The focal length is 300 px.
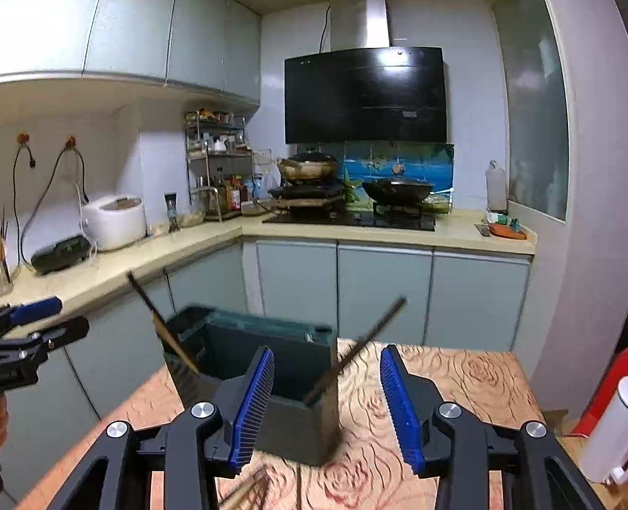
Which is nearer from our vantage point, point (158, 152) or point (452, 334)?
point (452, 334)

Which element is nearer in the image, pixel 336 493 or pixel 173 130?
pixel 336 493

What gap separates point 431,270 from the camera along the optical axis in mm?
1021

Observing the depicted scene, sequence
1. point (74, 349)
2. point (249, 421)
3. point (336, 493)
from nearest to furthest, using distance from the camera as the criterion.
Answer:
point (249, 421)
point (336, 493)
point (74, 349)

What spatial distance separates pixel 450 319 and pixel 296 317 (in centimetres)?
65.6

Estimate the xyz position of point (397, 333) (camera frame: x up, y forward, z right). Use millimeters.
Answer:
(-312, 1138, 338)

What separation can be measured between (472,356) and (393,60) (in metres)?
1.390

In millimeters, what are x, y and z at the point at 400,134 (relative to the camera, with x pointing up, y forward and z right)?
(600, 1337, 414)

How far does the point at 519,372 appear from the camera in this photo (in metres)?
0.403

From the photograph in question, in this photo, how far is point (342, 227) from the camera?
114.3 centimetres

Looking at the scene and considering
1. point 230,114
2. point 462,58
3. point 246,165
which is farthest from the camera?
point 246,165

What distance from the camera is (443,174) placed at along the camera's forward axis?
1408 mm

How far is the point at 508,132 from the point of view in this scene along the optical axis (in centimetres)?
120.2

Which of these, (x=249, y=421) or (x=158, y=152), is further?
(x=158, y=152)

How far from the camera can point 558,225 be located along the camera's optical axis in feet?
2.166

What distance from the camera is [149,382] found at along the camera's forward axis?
0.439m

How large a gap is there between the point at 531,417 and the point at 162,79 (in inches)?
59.68

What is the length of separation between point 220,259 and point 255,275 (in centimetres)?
20.4

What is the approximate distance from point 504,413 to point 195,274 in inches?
40.17

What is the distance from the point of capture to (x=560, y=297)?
621 millimetres

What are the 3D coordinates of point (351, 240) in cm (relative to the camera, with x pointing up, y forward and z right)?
(5.6, 111.7, 13.9)

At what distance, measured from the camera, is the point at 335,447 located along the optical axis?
0.316 meters

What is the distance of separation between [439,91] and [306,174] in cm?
77.6
